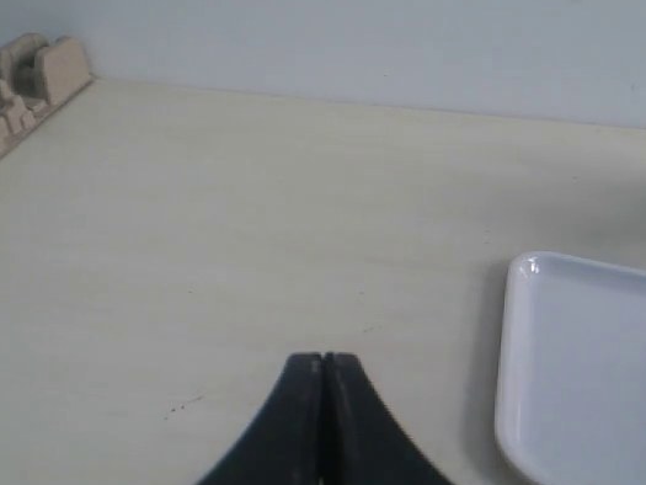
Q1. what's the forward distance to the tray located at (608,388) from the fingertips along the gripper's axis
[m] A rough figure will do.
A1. Close to 0.20 metres.

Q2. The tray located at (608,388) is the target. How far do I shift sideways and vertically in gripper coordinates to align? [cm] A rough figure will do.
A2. The gripper should go 16 centimetres to the right and 13 centimetres down.

